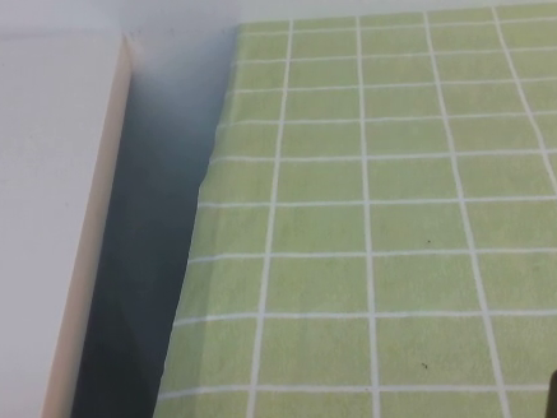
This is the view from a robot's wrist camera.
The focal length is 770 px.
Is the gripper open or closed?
It can't be told, because the gripper's fingers aren't clearly in view.
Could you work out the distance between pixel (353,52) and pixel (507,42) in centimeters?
Approx. 10.9 centimeters
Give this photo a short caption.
Green cloth with white grid lines
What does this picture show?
It shows a light green surface with a white grid pattern, next to a dark grey strip and a pale, flat-topped object on the left.
